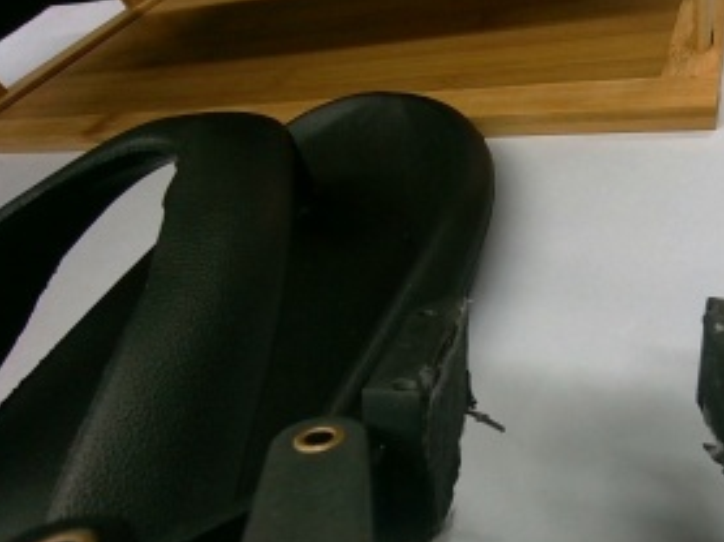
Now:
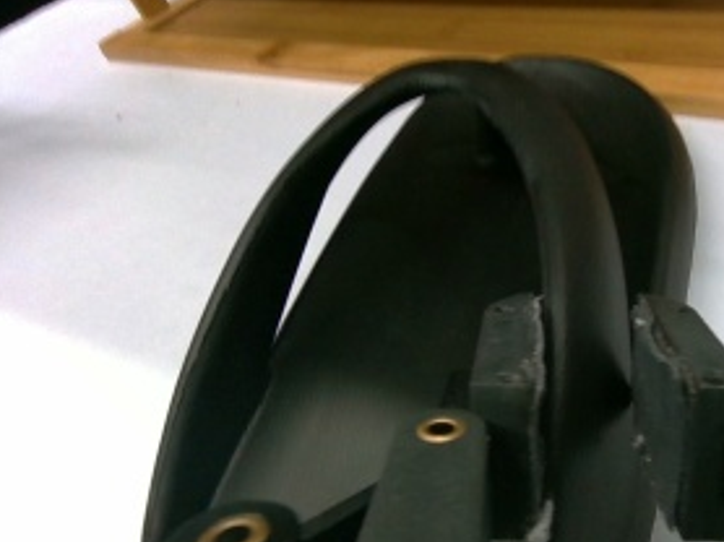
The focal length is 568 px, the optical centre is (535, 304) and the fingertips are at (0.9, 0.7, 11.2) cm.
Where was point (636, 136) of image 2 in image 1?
[428, 164]
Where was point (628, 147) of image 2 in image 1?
[420, 176]
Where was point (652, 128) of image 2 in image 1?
[449, 154]
